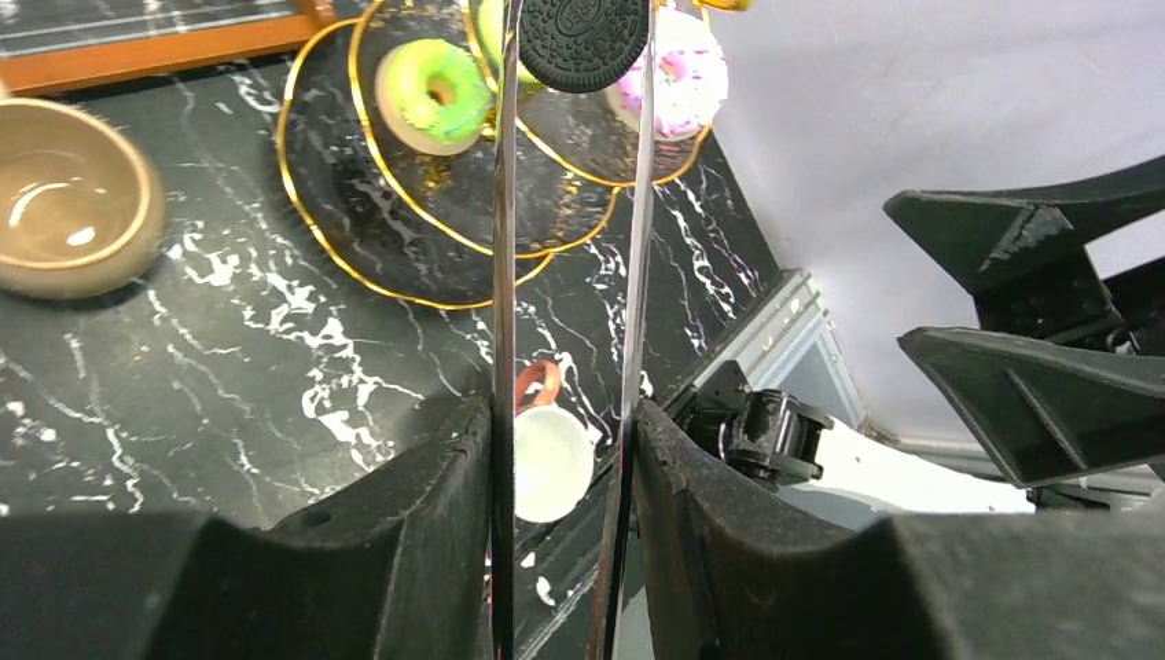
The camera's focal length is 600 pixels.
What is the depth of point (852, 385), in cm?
82.4
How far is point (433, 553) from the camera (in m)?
0.078
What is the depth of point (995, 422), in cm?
23.2
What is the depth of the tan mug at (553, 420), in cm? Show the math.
Real size: about 11.6 cm
Edges: (553, 362), (555, 520)
Apparent size = sqrt((555 - 553)^2 + (520 - 362)^2) = 158 px
Distance from the camera = focal length * real size / apparent size = 600 * 11.6 / 158 = 44.1 cm
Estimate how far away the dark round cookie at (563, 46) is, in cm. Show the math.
Real size: about 2.6 cm
Edges: (519, 46), (643, 46)
Apparent size = 643 - 519 = 124 px
Distance from the camera = focal length * real size / apparent size = 600 * 2.6 / 124 = 12.6 cm
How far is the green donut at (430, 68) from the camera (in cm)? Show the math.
Real size: about 6.0 cm
Edges: (413, 42), (462, 139)
Apparent size = sqrt((462 - 413)^2 + (139 - 42)^2) = 109 px
Distance from the camera = focal length * real size / apparent size = 600 * 6.0 / 109 = 33.0 cm
